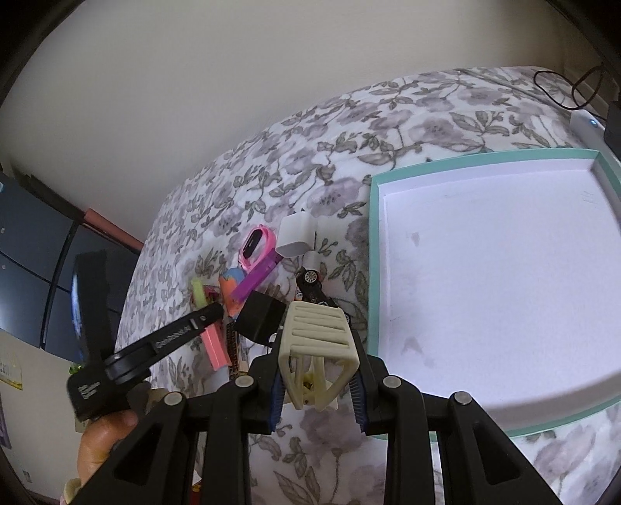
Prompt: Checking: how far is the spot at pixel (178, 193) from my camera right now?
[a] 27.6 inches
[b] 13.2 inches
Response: [a] 27.6 inches

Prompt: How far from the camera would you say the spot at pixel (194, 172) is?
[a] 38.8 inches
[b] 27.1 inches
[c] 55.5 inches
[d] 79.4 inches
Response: [b] 27.1 inches

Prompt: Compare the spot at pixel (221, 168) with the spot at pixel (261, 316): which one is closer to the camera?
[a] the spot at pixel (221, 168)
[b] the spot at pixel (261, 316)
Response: [b] the spot at pixel (261, 316)

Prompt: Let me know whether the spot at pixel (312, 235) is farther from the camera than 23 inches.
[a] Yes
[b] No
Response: [b] No

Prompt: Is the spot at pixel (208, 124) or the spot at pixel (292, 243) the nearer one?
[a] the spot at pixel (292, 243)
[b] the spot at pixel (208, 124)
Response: [a] the spot at pixel (292, 243)

